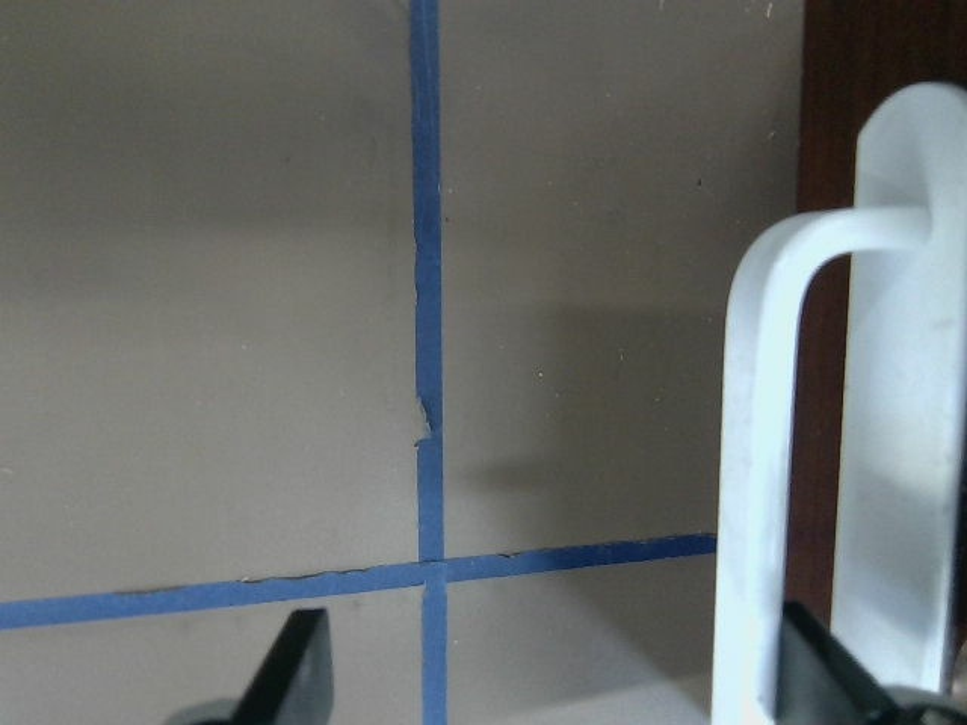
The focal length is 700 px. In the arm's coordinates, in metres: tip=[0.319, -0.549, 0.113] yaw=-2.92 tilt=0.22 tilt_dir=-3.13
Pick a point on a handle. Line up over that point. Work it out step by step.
Handle: at (754, 455)
Going straight down, the gripper lands at: (454, 474)
Gap right in the picture ≈ 0.045 m
Gap up in the picture ≈ 0.039 m
Picture right, in the arm's axes = (cos(yaw), sin(yaw)) = (cos(-2.92), sin(-2.92)) = (-0.976, -0.220)
Picture up, in the arm's axes = (-sin(yaw), cos(yaw)) = (0.220, -0.976)
Move = gap right × picture right + gap up × picture up = 0.045 × (-0.976, -0.220) + 0.039 × (0.220, -0.976) = (-0.035, -0.048) m
Target = tip + move = (0.319, -0.549) + (-0.035, -0.048) = (0.284, -0.597) m
Distance to move = √((-0.035)² + (-0.048)²) = 0.059 m
Lined up before the move (within 0.02 m)? 0.059 ≥ 0.02, so no
